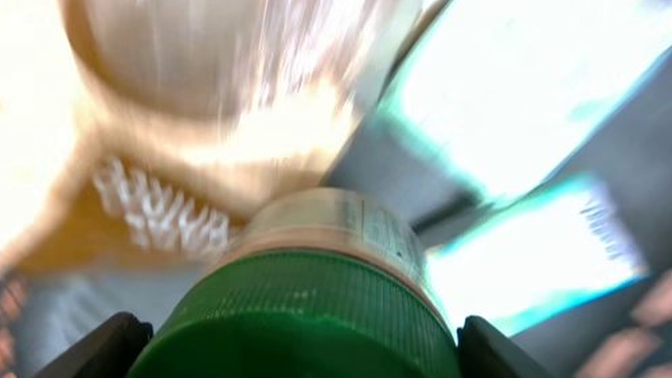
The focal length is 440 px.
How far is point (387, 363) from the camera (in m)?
0.07
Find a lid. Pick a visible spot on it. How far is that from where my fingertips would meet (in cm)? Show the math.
Where the fingertips would meet: at (289, 340), depth: about 9.5 cm
Lid: at (299, 341), depth: about 6.7 cm
Forward = object depth - fingertip depth = 6.7 - 9.5 = -2.8 cm
Right of the fingertips: about 0.2 cm
Down from the fingertips: about -1.0 cm
Straight-line distance = sqrt(forward^2 + right^2 + down^2) = sqrt((-2.8)^2 + 0.2^2 + (-1.0)^2) = 3.0 cm
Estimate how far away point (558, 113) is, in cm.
15.9
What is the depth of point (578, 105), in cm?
15.8
